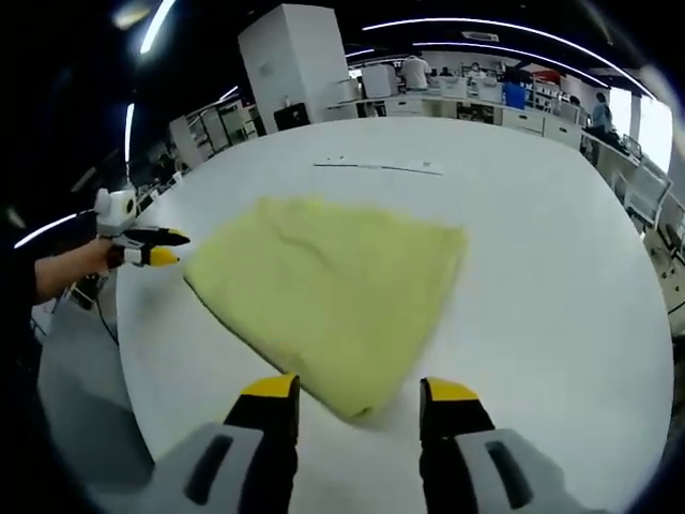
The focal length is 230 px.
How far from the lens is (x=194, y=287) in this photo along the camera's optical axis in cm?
25.5

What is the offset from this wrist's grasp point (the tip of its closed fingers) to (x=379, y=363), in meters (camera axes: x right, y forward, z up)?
(0.006, 0.025, -0.010)

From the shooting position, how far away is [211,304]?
225mm

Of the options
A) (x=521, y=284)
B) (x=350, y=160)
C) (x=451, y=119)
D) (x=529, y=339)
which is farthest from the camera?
(x=451, y=119)

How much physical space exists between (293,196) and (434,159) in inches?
11.21

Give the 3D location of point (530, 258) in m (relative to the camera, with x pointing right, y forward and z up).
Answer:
(0.186, 0.186, 0.016)

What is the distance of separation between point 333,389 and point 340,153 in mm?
527

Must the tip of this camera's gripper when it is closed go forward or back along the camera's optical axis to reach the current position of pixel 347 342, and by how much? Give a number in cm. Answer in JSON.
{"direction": "forward", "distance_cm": 4.2}

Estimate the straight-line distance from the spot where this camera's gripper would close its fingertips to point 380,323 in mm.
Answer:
50

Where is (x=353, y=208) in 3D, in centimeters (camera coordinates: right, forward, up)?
(-0.1, 30.1, 9.0)

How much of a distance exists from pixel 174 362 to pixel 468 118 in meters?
5.001

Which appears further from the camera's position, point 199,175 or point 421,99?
point 421,99

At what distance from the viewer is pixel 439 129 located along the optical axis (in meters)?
0.575

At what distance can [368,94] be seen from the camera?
1806 millimetres

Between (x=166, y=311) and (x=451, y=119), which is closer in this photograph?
(x=166, y=311)

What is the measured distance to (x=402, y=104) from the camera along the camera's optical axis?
5.542 feet

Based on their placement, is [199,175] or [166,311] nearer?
[166,311]

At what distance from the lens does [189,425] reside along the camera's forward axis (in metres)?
0.129

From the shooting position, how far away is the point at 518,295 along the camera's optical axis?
0.164 meters

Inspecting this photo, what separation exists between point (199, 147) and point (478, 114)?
6.621m

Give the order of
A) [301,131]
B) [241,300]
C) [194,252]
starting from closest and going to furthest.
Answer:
[241,300] < [194,252] < [301,131]

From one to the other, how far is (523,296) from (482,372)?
8.5cm

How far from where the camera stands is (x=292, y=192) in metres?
0.392

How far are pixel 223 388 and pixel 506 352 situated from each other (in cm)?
23.6

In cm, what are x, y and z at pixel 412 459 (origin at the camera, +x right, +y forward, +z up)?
(3.6, 10.2, -11.7)

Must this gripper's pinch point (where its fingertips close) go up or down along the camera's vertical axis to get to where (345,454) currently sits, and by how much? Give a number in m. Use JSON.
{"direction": "down", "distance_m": 0.062}

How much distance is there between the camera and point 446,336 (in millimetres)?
157
